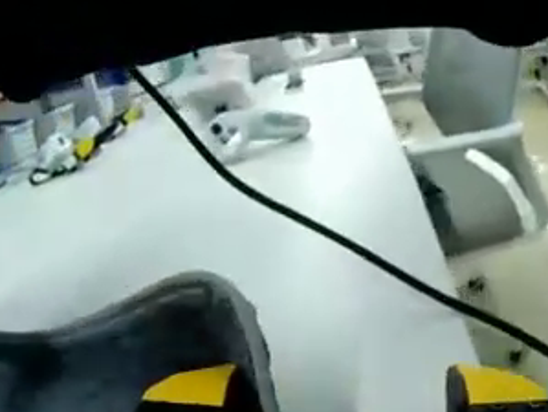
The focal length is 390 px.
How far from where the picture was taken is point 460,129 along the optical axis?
0.75 m

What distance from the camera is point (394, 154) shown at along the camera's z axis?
1.111 feet

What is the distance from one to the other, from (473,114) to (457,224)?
0.23 metres

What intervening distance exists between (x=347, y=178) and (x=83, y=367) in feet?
0.79

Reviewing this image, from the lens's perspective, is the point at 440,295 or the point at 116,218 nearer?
the point at 440,295

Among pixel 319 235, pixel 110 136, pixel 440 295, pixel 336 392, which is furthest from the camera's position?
pixel 110 136

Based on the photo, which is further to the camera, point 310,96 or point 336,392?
point 310,96

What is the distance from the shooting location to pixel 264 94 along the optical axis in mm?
924

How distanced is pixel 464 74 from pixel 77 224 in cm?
74.6

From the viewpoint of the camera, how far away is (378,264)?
19.8 centimetres

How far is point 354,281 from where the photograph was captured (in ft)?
0.63

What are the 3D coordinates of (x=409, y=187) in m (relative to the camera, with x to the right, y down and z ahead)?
(0.099, -0.013, 0.273)

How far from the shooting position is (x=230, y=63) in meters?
0.79

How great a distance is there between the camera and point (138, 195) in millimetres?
432

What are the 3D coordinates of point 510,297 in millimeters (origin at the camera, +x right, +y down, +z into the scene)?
(877, 357, 1235)

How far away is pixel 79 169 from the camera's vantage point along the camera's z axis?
746mm

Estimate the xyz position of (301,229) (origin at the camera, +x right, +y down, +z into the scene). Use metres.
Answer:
(0.018, 0.016, 0.255)

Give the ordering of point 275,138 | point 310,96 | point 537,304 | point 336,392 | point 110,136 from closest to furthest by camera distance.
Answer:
1. point 336,392
2. point 275,138
3. point 310,96
4. point 110,136
5. point 537,304

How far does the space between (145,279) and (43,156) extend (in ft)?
2.48

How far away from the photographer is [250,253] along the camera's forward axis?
0.796 ft

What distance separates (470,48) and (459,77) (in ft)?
0.25

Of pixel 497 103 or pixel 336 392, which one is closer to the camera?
pixel 336 392

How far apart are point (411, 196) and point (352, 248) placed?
74mm
